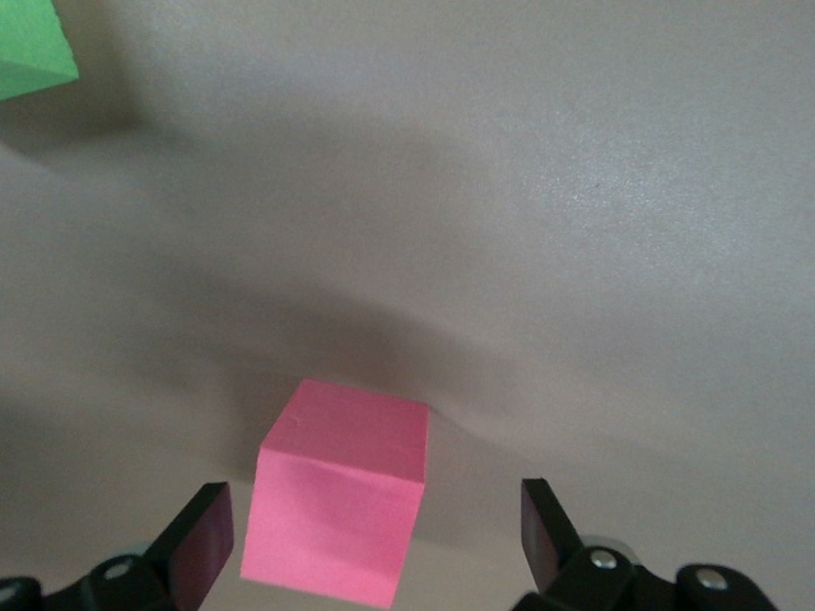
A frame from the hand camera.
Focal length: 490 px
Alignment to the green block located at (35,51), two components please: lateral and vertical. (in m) 0.127 to the left; 0.151 up
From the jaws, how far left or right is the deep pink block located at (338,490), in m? 0.014 to the left
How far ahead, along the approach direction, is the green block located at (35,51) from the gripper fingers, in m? 0.035
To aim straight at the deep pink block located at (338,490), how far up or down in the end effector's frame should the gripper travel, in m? 0.003 down
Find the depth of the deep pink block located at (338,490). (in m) 0.168
